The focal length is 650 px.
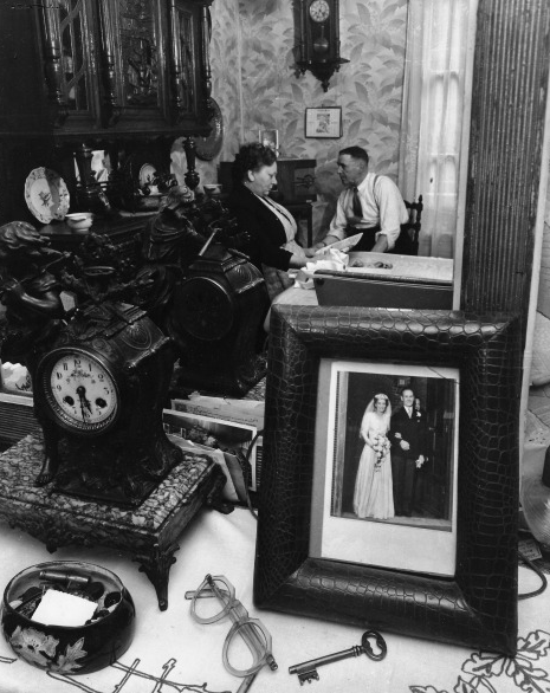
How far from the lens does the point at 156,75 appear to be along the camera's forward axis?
277cm

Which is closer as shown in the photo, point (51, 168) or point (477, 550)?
point (477, 550)

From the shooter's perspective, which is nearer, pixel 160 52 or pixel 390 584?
pixel 390 584

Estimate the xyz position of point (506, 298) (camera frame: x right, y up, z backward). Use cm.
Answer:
(27, 6, -75)

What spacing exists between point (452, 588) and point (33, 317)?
62 centimetres

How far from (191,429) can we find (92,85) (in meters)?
1.85

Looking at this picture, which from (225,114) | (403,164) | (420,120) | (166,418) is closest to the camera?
(166,418)

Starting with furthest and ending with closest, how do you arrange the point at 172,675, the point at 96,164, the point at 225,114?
the point at 225,114, the point at 96,164, the point at 172,675

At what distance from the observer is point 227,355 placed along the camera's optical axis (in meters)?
1.23

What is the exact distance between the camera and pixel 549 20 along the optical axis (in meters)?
0.65

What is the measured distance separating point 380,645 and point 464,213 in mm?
488

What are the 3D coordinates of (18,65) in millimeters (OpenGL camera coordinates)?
(-874, 956, -2212)

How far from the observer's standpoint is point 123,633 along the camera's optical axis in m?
0.72

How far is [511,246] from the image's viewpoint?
73cm

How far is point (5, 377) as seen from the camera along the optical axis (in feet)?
4.12

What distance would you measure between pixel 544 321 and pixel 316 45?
1.81m

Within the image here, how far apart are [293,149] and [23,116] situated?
109 cm

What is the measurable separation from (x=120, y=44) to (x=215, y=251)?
1.73m

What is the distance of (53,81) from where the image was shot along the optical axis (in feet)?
7.27

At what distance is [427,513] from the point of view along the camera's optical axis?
73cm

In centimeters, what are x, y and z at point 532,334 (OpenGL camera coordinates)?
(32, 2, -79)

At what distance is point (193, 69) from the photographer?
298 cm
